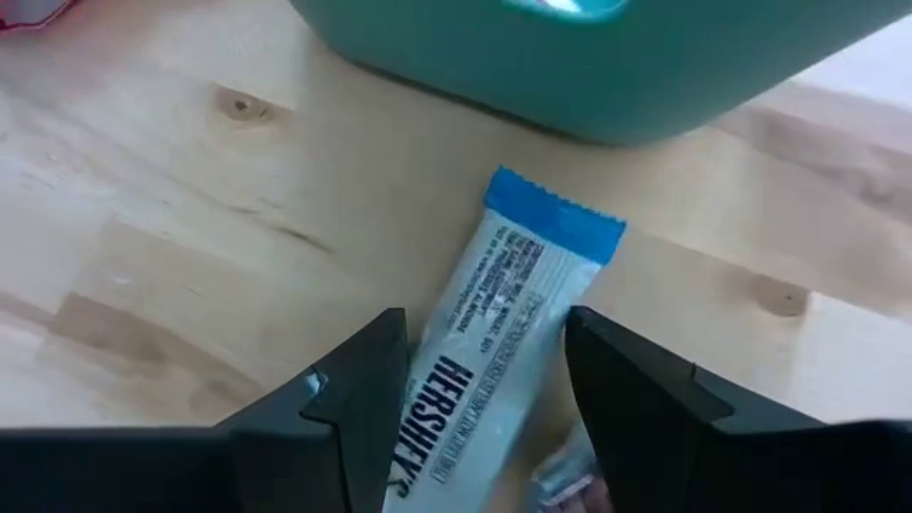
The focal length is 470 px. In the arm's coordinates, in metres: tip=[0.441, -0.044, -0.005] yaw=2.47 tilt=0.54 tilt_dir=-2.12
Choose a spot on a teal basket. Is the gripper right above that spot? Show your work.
Teal basket: at (619, 71)
Spot straight below the gripper: (498, 331)
Offset right in the image ≈ 0.021 m
Offset up in the image ≈ 0.045 m
Image right, in the arm's axes = (cos(yaw), sin(yaw)) = (cos(2.47), sin(2.47)) = (-0.783, 0.622)
Image up, in the arm's axes = (-sin(yaw), cos(yaw)) = (-0.622, -0.783)
Move = offset right × image right + offset up × image up = 0.021 × (-0.783, 0.622) + 0.045 × (-0.622, -0.783) = (-0.044, -0.022) m
Goal = tip + move = (0.441, -0.044) + (-0.044, -0.022) = (0.397, -0.066) m
Distance to move = √((-0.044)² + (-0.022)²) = 0.049 m
Lined up (within 0.02 m)? 0.049 ≥ 0.02, so no
